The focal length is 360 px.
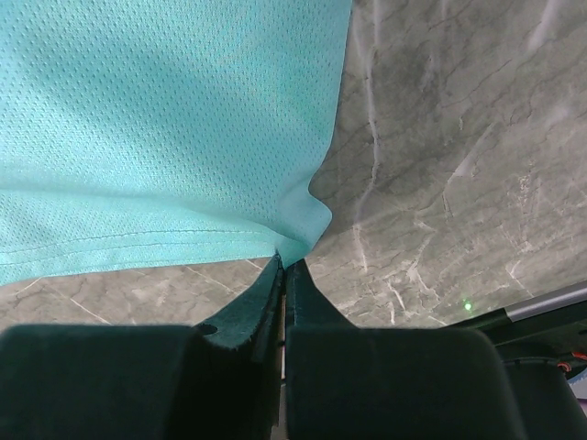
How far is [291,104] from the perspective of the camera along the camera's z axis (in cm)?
10.0

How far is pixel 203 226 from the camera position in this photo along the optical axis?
134 mm

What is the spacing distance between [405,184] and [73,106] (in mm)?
104

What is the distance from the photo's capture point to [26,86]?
0.289 feet

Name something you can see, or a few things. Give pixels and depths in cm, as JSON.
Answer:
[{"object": "mint-teal t-shirt", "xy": [165, 119], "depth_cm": 9.8}]

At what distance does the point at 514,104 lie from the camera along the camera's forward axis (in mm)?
107

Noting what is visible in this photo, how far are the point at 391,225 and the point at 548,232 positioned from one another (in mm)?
69

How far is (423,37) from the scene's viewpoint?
0.093 metres

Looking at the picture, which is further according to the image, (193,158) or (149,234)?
(149,234)

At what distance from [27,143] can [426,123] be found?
114 mm

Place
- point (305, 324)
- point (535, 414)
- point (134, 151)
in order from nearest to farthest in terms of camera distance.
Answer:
point (305, 324)
point (134, 151)
point (535, 414)

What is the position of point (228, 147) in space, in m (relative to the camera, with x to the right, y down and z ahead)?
(-0.021, -0.021, 0.105)

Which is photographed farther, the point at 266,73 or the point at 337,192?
the point at 337,192

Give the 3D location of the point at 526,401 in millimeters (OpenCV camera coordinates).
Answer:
(118, 96, 187)

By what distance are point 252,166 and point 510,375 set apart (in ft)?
0.615

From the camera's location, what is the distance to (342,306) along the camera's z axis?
18.7 centimetres

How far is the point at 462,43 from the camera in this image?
94 mm

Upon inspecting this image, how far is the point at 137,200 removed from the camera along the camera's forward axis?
11.9 cm
